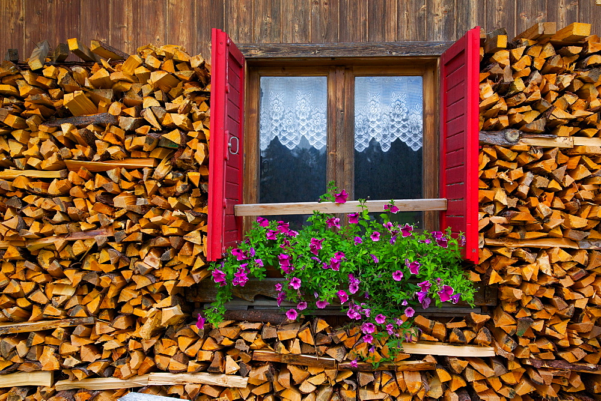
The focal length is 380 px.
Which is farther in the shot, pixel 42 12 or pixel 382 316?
pixel 42 12

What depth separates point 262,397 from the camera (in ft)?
8.29

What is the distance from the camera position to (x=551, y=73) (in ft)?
8.95

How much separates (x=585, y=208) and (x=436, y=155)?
3.47 ft

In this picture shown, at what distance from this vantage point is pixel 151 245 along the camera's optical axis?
2602mm

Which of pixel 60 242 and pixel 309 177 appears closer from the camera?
pixel 60 242

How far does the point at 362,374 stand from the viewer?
2.51 m

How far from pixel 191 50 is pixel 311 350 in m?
2.50

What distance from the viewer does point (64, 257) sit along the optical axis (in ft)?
8.74

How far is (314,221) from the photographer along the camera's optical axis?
2.69 metres

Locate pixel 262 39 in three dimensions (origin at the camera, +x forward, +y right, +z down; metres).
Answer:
(3.09, -0.31, -1.31)

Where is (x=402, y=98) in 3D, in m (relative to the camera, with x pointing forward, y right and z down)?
(3.14, 0.85, -0.85)

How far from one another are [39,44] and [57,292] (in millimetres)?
1862

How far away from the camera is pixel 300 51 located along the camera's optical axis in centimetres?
302

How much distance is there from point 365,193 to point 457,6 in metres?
1.67

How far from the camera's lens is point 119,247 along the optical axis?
8.52 feet

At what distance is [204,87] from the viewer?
283 centimetres

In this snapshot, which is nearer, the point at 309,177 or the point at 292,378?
the point at 292,378

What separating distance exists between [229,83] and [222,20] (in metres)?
0.78

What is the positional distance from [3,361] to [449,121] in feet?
12.0

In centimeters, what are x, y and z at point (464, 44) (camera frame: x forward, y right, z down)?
(257, 111, -106)
